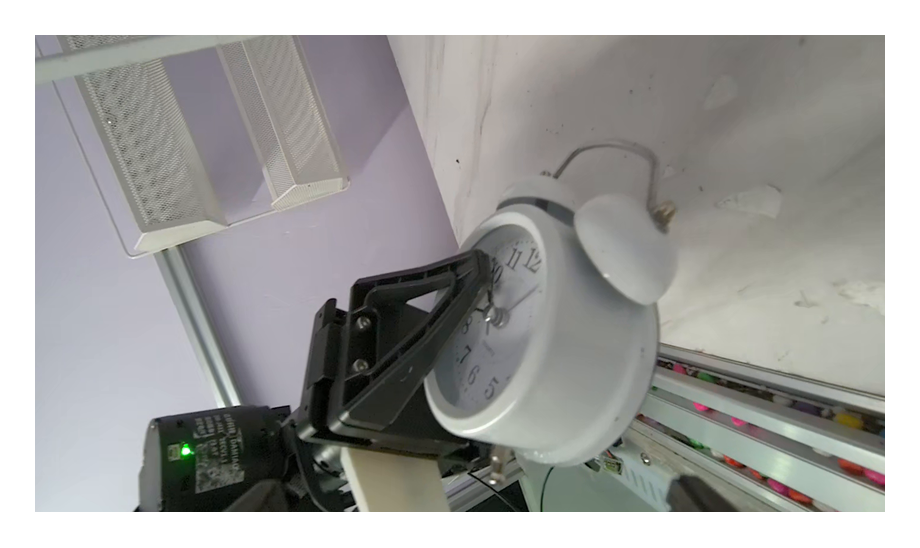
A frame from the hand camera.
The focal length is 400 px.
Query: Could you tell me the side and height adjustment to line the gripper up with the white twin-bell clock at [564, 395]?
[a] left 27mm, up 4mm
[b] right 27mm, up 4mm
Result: [b] right 27mm, up 4mm
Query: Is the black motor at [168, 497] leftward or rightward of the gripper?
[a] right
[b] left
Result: [b] left
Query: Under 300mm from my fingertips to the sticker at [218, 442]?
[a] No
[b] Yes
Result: [b] Yes
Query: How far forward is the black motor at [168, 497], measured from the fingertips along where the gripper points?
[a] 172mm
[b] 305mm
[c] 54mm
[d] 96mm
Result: [c] 54mm
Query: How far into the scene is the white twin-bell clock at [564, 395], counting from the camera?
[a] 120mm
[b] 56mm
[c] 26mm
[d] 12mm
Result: [a] 120mm
